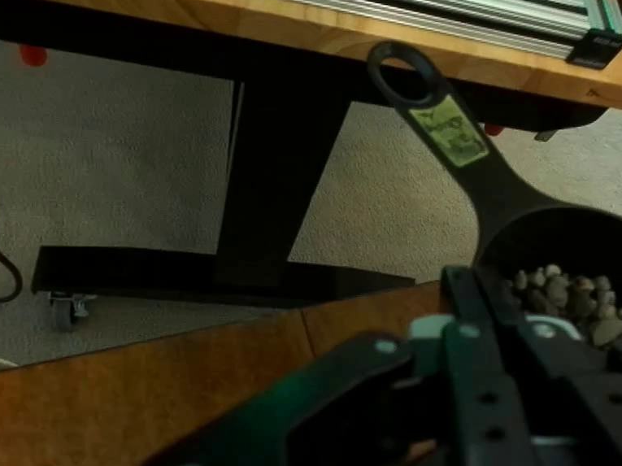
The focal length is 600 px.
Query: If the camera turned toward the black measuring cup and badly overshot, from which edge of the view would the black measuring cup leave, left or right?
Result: left
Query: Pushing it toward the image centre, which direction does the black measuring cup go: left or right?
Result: left
